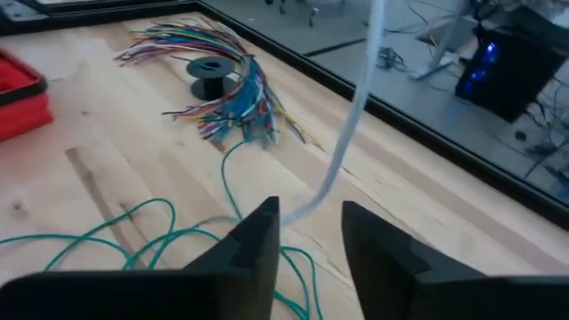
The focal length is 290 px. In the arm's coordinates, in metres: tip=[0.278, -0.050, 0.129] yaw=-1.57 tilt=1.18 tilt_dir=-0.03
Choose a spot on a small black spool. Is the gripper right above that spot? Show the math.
Small black spool: at (210, 69)
Spot straight below the gripper: below the picture
Error right in the picture ≈ -0.110 m
Error up in the picture ≈ 0.308 m
Picture right, in the arm's axes = (cos(yaw), sin(yaw)) = (cos(-1.57), sin(-1.57)) = (0.001, -1.000)
Picture up, in the arm's axes = (-sin(yaw), cos(yaw)) = (1.000, 0.001)
Move = error right * picture right + error up * picture up = -0.110 * (0.001, -1.000) + 0.308 * (1.000, 0.001) = (0.308, 0.110) m
Goal = tip + move = (0.278, -0.050) + (0.308, 0.110) = (0.586, 0.060) m
Distance to move = sqrt(0.308^2 + 0.110^2) = 0.327 m
Lined up (within 0.02 m)? 0.327 >= 0.02, so no
